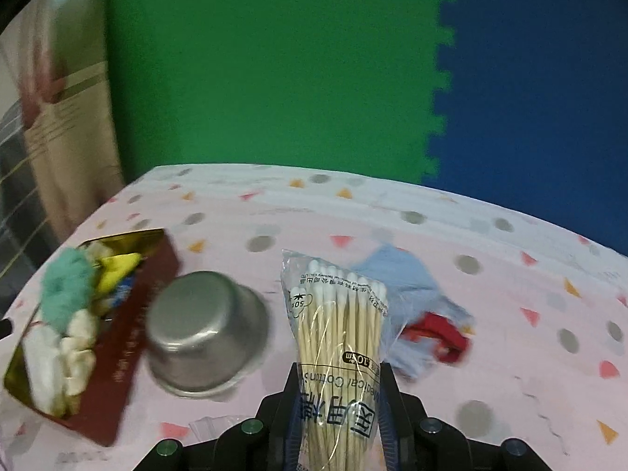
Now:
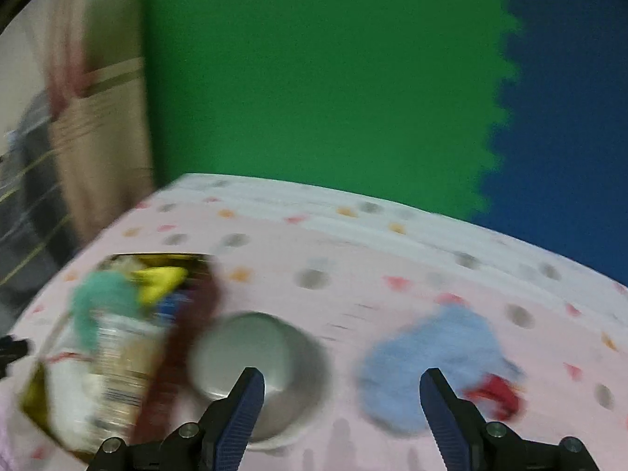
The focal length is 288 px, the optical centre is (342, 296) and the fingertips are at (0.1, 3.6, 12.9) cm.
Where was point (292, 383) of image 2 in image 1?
[236, 334]
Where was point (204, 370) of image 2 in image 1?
[158, 326]
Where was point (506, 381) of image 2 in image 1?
[453, 323]
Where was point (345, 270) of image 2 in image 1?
[292, 233]
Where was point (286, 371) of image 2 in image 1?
[231, 324]
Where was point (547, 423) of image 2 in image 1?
[501, 366]
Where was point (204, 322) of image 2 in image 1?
[161, 288]
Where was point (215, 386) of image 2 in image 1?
[167, 338]
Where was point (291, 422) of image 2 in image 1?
[235, 370]
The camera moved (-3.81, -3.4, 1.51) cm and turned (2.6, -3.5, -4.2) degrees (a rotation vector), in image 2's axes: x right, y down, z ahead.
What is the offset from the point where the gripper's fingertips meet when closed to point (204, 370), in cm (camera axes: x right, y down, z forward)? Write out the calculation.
In image 1: (158, 326)
Lens distortion: too large to triangulate
Depth by eye: about 19.4 cm
Right of the camera: about -10.4 cm
Down from the camera: about 5.5 cm
Offset = (right, down, depth) - fingertips = (-10.4, 5.5, 19.4) - (0.1, 3.6, 12.9) = (-10.5, 1.9, 6.5) cm
Between the fingers? no
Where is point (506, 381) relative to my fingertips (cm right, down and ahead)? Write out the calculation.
In image 1: (453, 323)
Lens distortion: too large to triangulate
Depth by eye: about 20.4 cm
Right of the camera: about 13.7 cm
Down from the camera: about 7.0 cm
Offset = (right, down, depth) - fingertips = (13.7, 7.0, 20.4) - (0.1, 3.6, 12.9) = (13.6, 3.4, 7.5) cm
Between the fingers? no
